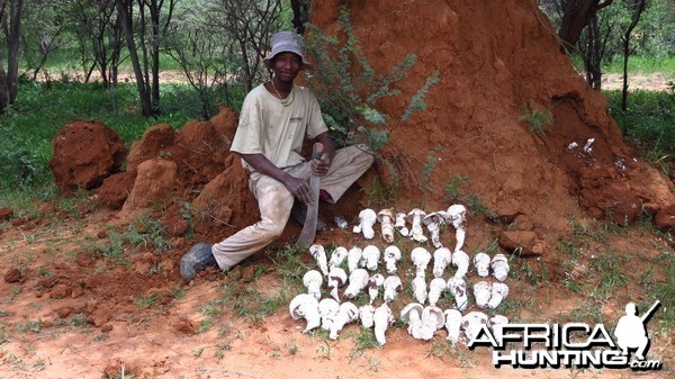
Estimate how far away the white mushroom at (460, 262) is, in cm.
437.9
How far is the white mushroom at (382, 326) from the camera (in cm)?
385.7
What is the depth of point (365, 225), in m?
4.768
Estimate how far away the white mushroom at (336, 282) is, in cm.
428.5
